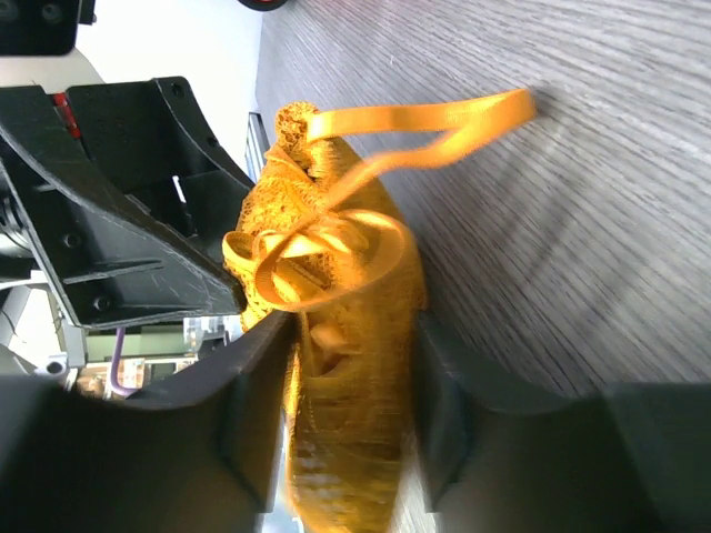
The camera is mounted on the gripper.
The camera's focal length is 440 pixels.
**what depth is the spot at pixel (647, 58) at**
3 in

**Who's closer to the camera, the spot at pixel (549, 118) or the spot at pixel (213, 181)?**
the spot at pixel (549, 118)

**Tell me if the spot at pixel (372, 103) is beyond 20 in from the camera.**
no

